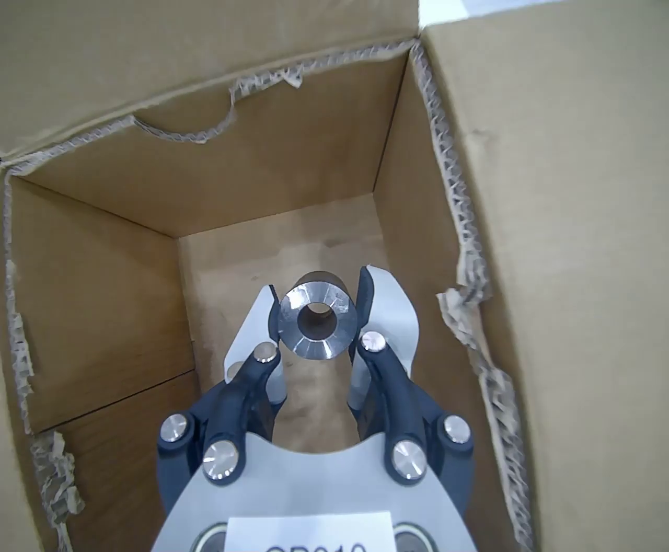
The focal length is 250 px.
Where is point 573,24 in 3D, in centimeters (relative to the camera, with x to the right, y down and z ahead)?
(12.5, -13.1, 11.0)

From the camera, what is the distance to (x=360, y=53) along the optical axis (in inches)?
4.95

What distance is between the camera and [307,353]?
0.365ft

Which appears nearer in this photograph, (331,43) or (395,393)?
(395,393)

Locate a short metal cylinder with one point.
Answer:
(317, 320)

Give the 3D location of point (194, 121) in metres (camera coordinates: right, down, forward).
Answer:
(-0.081, -0.090, 0.142)

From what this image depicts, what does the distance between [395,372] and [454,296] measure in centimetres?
5.3

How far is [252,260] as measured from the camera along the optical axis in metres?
0.278

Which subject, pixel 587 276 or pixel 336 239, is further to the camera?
pixel 336 239

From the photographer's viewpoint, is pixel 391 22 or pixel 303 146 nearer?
pixel 391 22

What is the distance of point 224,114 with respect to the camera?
14.2cm

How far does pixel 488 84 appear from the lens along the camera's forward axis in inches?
4.46

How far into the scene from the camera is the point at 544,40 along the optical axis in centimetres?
11.2

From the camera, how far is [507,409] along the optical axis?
105 mm

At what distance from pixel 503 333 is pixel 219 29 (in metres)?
0.188

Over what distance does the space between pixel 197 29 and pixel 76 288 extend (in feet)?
0.568

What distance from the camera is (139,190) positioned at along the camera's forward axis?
0.184m

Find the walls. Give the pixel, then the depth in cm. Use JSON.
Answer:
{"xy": [549, 209], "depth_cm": 10.6}

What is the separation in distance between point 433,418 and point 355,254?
204mm
